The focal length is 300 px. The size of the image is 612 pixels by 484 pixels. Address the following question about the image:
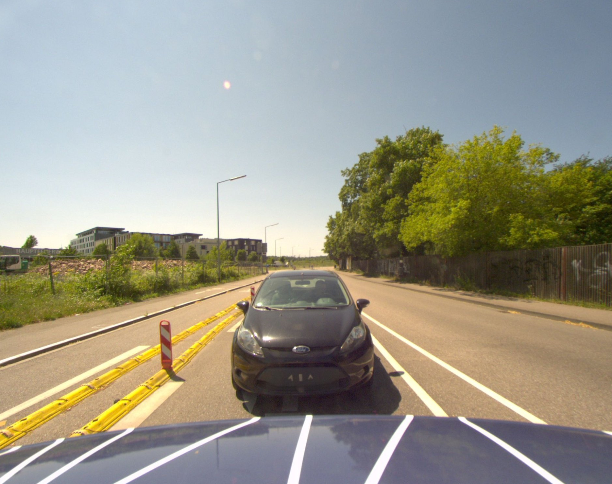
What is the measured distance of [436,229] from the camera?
1398 centimetres

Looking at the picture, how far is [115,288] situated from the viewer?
12181mm

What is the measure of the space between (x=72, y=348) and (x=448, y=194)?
15.2m

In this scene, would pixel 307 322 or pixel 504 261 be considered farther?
pixel 504 261

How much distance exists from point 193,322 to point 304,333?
267 inches

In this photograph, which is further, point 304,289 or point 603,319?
point 603,319

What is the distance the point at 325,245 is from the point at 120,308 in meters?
57.1

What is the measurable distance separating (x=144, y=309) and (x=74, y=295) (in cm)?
360

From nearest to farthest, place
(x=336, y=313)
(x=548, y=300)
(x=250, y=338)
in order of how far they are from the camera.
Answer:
(x=250, y=338), (x=336, y=313), (x=548, y=300)

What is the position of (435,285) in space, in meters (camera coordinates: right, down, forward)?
(8.56, 2.89, 19.29)

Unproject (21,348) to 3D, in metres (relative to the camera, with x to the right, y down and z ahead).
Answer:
(-5.89, 2.21, 6.07)

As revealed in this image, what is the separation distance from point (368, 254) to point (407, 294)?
23.2 metres

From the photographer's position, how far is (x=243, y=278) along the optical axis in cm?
3199

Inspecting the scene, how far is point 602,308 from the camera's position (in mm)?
9207

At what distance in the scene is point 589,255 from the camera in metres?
9.82

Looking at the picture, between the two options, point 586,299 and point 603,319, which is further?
point 586,299

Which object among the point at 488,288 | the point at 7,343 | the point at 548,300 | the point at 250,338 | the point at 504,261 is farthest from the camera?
the point at 488,288

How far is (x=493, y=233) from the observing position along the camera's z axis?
45.7 feet

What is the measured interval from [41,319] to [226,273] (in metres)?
19.5

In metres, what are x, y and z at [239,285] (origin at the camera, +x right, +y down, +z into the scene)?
(-5.32, 3.56, 23.79)

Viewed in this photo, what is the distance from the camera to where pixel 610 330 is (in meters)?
6.95

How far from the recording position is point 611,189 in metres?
46.7

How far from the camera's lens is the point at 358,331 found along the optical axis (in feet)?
11.6
